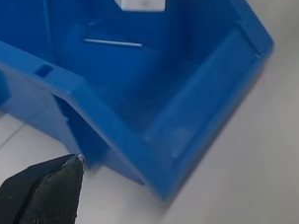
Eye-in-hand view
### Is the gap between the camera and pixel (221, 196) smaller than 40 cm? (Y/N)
Y

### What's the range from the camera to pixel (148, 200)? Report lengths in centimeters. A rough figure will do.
21

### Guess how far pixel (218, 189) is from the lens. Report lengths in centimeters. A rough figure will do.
21

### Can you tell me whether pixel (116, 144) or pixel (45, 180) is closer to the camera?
pixel (45, 180)

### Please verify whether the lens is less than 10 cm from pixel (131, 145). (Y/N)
N

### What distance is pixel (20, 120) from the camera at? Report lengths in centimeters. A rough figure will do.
28

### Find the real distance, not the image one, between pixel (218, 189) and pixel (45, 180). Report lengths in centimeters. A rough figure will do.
15

